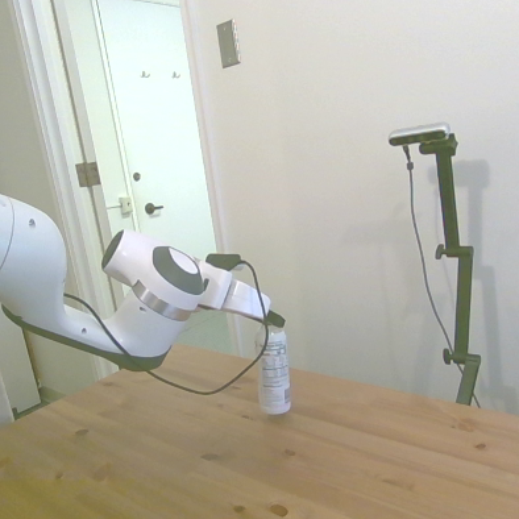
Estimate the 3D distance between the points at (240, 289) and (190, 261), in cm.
9.8
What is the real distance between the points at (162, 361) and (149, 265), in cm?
14.7
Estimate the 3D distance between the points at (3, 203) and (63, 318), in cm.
16.4
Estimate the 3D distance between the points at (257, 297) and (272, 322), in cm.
12.5
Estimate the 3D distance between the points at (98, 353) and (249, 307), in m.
0.24
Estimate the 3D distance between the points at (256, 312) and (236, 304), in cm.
3.7
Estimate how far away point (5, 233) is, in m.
0.53
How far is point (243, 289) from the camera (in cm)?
82.2
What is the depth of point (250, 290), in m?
0.83
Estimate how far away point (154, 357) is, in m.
0.75
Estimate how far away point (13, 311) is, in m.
0.60
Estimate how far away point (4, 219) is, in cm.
52.7
